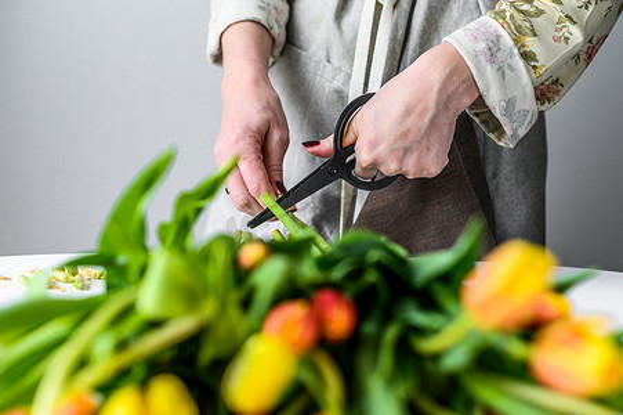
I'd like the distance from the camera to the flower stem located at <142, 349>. 52.9 cm.
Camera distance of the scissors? 101.2 cm.
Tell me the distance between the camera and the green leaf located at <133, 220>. 57.8 cm.
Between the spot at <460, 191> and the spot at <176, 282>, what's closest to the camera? The spot at <176, 282>.
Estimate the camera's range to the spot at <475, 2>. 111.9 cm.
